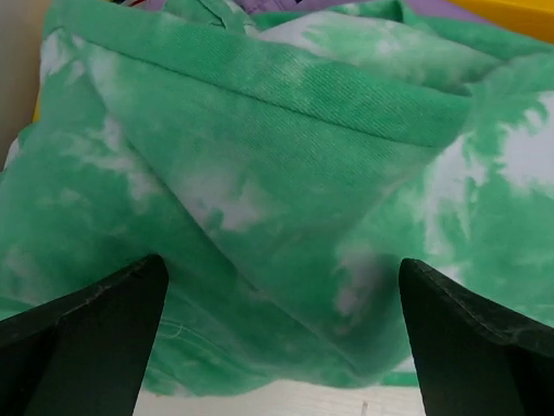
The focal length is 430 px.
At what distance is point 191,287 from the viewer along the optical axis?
154 millimetres

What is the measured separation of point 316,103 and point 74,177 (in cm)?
8.4

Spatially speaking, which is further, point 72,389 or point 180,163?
point 180,163

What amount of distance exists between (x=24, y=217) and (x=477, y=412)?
0.15 metres

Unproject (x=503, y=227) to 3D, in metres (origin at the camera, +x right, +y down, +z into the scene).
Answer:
(0.093, 0.008, 0.171)

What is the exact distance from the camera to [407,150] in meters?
0.13

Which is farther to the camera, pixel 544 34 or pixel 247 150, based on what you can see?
pixel 544 34

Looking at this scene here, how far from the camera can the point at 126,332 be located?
12.0 cm

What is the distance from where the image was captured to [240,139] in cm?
13.4

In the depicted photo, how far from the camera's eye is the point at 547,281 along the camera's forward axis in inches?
6.96

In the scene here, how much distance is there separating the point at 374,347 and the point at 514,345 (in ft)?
0.28

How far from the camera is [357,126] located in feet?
0.42

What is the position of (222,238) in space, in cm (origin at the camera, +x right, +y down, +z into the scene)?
(-1.8, 1.0, 14.1)

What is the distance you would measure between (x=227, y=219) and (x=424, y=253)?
0.244ft

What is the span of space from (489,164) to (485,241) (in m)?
0.03

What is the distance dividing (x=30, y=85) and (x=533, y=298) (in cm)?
30.4

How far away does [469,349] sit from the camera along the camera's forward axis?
3.41 inches

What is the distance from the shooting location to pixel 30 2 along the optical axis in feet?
0.85

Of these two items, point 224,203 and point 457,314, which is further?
point 224,203

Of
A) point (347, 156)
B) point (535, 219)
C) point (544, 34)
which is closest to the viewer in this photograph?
point (347, 156)

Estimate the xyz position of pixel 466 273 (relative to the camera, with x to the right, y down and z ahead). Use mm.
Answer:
(77, 26, 169)

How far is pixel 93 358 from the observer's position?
0.10m

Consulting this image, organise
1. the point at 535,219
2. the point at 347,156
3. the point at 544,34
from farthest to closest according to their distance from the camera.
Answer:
1. the point at 544,34
2. the point at 535,219
3. the point at 347,156
